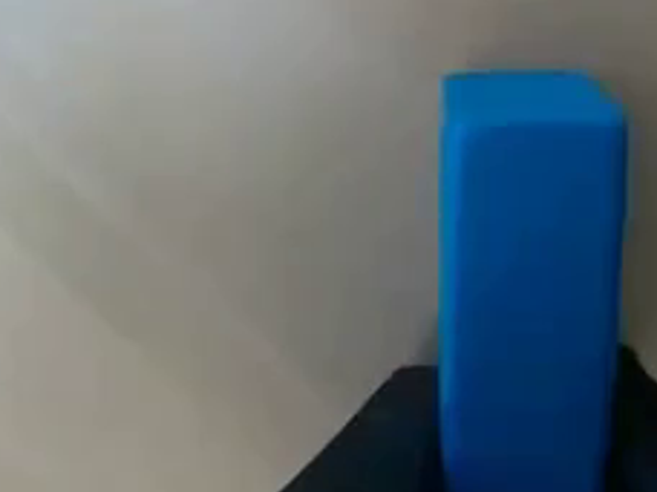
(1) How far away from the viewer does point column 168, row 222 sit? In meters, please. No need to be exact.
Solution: The distance between the lens and point column 168, row 222 is 0.11 m.
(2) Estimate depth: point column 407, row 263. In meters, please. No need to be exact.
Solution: Point column 407, row 263 has a depth from the camera of 0.11 m.
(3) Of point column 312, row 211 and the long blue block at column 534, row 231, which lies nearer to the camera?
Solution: The nearer to the camera, of point column 312, row 211 and the long blue block at column 534, row 231, is the long blue block at column 534, row 231.
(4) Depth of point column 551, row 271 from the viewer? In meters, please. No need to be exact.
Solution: The camera's distance to point column 551, row 271 comes out to 0.07 m.
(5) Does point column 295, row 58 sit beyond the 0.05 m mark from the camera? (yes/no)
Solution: Yes.
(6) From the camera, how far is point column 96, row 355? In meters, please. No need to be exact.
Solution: The camera is separated from point column 96, row 355 by 0.12 m.
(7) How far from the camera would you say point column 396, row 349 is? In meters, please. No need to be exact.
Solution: The camera is separated from point column 396, row 349 by 0.11 m.
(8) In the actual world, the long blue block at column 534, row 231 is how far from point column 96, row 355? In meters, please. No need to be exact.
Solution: The actual distance between the long blue block at column 534, row 231 and point column 96, row 355 is close to 0.07 m.
